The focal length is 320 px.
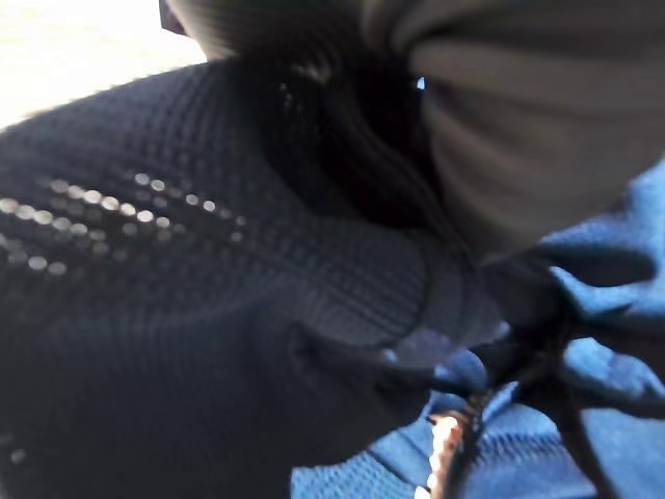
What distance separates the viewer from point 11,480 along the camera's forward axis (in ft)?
0.17

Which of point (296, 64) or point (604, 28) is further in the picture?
point (296, 64)

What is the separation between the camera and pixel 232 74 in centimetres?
6.0

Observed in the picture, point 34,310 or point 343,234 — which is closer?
point 34,310

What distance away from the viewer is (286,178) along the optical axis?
0.203 feet

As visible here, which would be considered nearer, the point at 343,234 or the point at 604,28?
the point at 604,28

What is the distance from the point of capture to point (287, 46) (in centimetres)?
6.6

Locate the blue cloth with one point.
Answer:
(582, 438)

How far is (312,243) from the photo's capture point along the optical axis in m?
0.07

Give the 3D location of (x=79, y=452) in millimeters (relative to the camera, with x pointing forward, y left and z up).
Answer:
(60, 48, -34)

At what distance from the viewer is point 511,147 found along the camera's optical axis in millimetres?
62

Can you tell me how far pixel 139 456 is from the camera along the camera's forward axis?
6.5 cm

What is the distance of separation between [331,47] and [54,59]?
0.22m

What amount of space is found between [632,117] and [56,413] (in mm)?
105

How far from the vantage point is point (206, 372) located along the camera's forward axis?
0.07 m

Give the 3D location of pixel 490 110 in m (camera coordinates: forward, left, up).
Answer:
(0.058, -0.027, 0.028)

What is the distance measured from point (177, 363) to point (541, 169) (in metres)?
0.08

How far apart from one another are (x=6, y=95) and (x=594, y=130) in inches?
10.32
